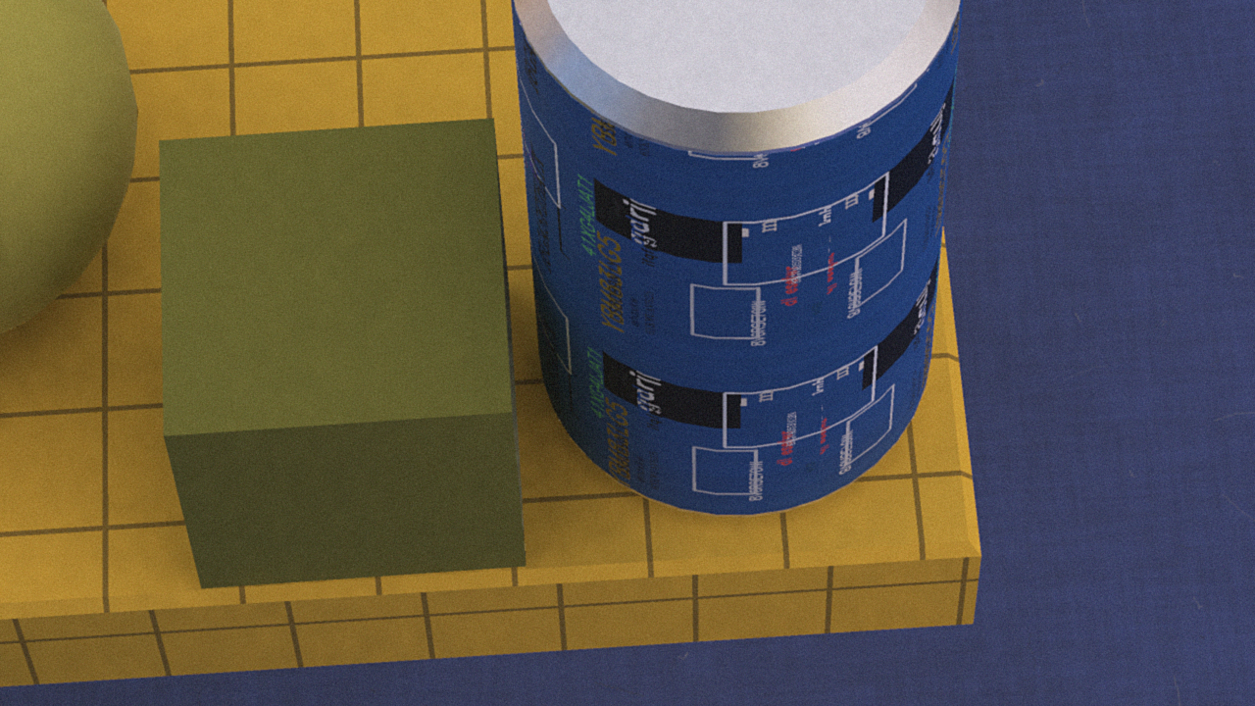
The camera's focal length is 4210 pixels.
Query: I'm about to grab the cube. How wide is it? In cm, please.
Result: approximately 5.4 centimetres
